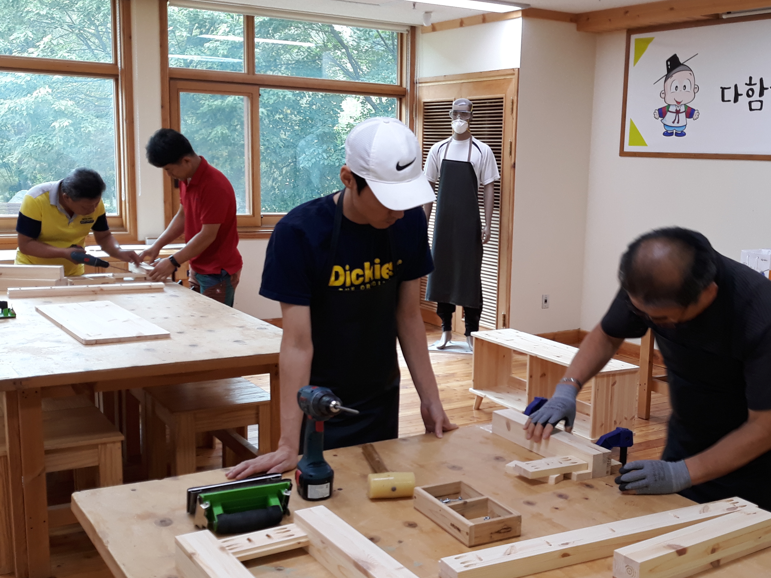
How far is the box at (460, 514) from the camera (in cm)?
185.3
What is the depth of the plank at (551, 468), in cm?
212.5
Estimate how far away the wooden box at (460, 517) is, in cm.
185.3
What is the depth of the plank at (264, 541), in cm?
167.1
